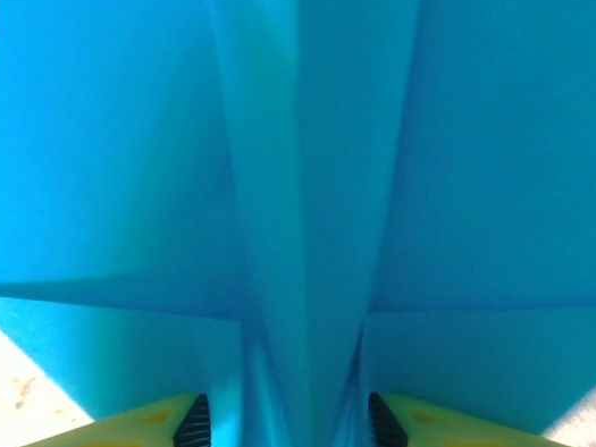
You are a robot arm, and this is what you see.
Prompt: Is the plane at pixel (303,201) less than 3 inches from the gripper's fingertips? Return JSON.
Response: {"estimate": true}

